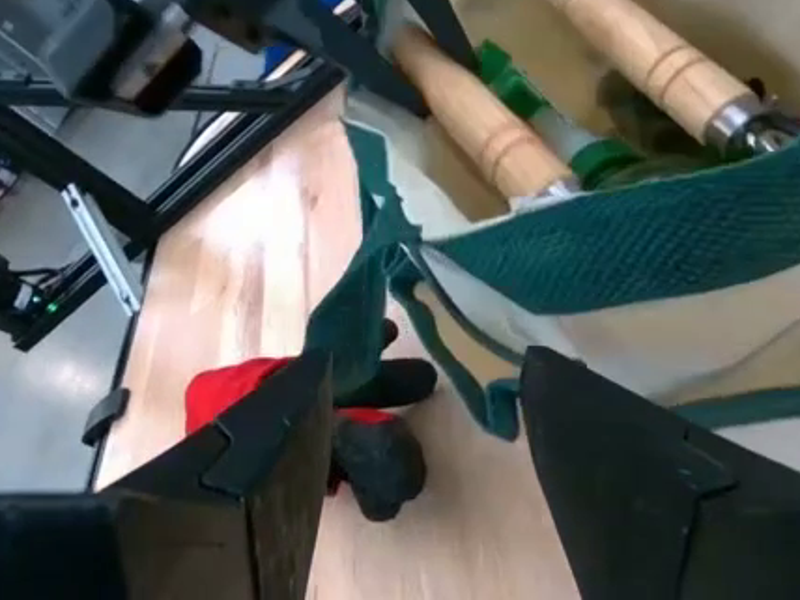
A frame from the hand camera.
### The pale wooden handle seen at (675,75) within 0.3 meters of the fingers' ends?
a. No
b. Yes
b

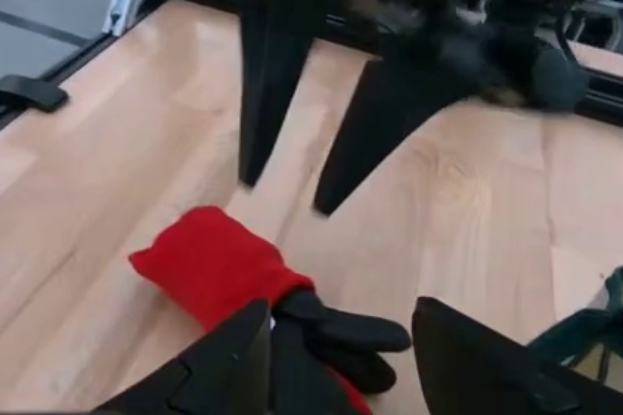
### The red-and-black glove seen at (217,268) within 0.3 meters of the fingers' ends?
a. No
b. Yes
b

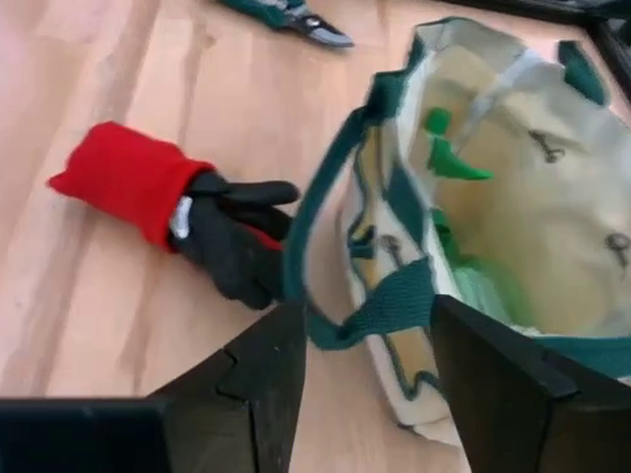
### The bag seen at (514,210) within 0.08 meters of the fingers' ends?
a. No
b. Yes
a

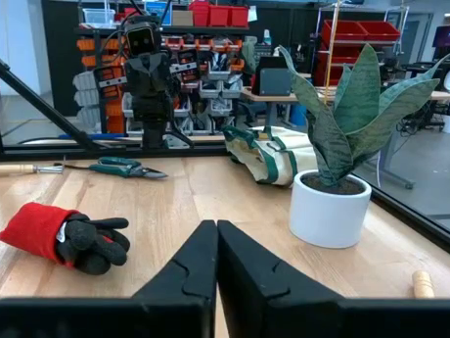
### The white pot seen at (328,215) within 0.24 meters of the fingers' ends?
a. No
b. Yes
a

